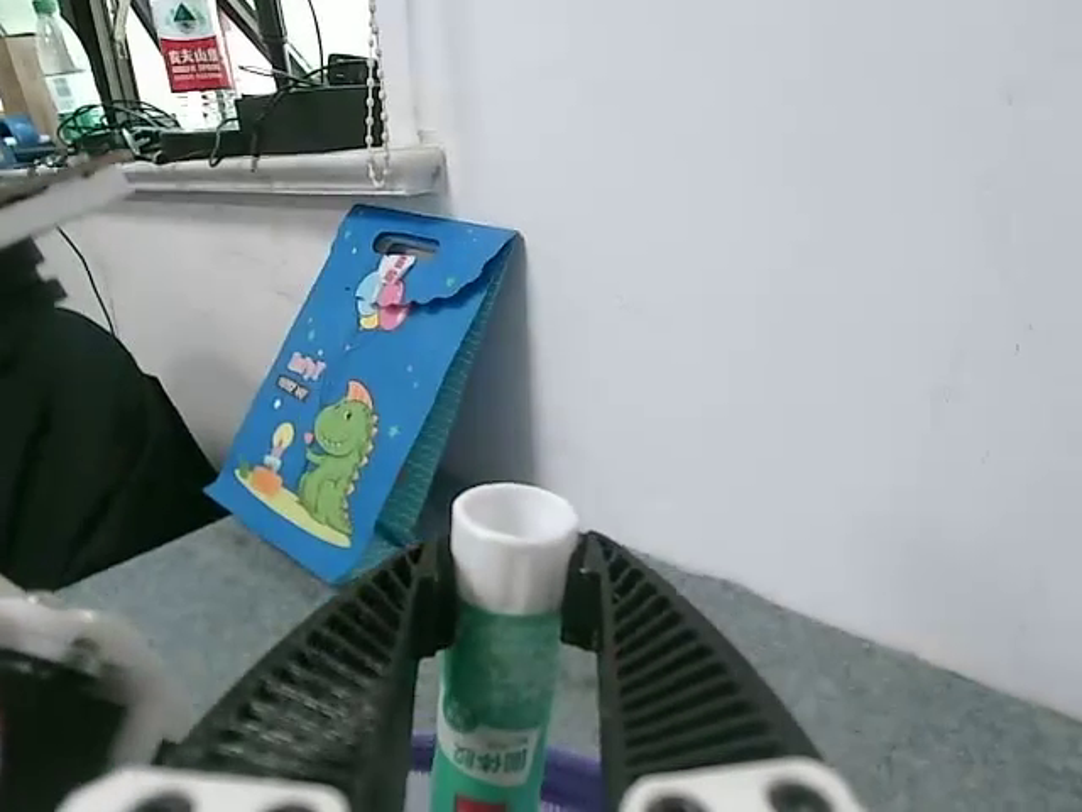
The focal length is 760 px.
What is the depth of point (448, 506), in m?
0.613
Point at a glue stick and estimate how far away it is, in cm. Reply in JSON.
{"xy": [497, 684], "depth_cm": 12.4}
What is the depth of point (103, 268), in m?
1.065
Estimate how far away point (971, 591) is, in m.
0.394
